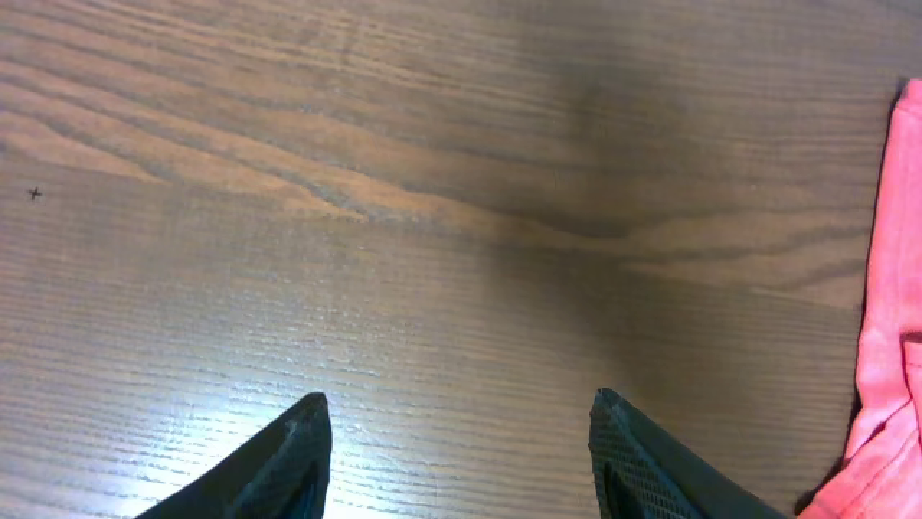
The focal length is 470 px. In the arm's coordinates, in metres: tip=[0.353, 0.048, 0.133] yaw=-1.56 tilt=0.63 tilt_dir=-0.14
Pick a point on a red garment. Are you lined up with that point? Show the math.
Red garment: pixel (875, 489)
Going straight down, the gripper lands at: (426, 380)
Error right in the image: about 0.236 m
Error up in the image: about -0.056 m
Image right, in the arm's axes = (cos(yaw), sin(yaw)) = (cos(-1.56), sin(-1.56)) = (0.011, -1.000)
Image up, in the arm's axes = (-sin(yaw), cos(yaw)) = (1.000, 0.011)
Move = error right * image right + error up * image up = 0.236 * (0.011, -1.000) + (-0.056) * (1.000, 0.011) = (-0.053, -0.237) m
Target = tip + move = (0.353, 0.048) + (-0.053, -0.237) = (0.300, -0.189) m
Length of the move = sqrt((-0.053)^2 + (-0.237)^2) = 0.243 m
Lined up (within 0.02 m)? 0.243 >= 0.02, so no
